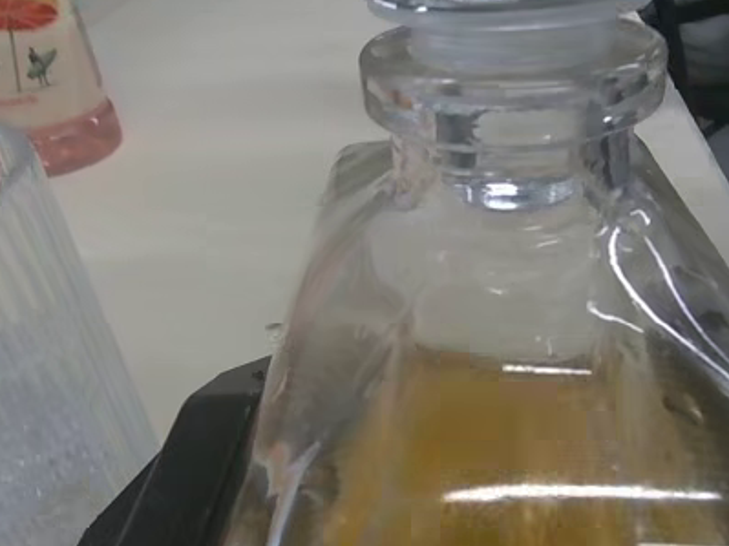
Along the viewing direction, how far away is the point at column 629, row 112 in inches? 3 inches
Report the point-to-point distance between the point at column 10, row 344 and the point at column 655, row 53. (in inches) 5 inches
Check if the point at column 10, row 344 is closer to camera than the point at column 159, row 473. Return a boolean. False
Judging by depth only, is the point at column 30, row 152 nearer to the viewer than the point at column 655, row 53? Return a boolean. False
